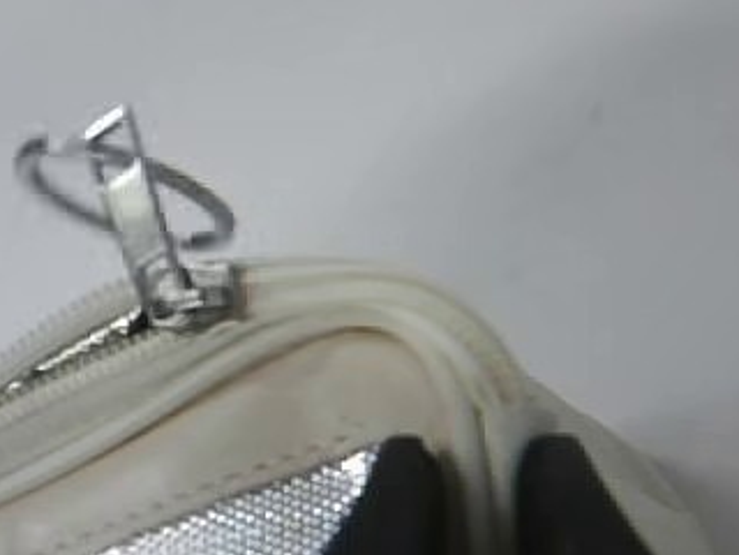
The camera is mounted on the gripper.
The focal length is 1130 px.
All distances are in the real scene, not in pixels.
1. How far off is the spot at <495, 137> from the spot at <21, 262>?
About 5.5 inches, straight-line.
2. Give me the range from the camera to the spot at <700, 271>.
The spot at <700, 271> sits about 9.4 inches away.
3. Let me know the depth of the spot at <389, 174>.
It's about 11.0 inches away.
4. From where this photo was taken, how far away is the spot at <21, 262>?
Somewhere near 12.8 inches.
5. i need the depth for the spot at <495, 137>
The spot at <495, 137> sits about 10.5 inches away.
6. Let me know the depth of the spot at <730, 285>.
I'd estimate 9.2 inches.
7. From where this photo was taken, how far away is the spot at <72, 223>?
12.6 inches from the camera.
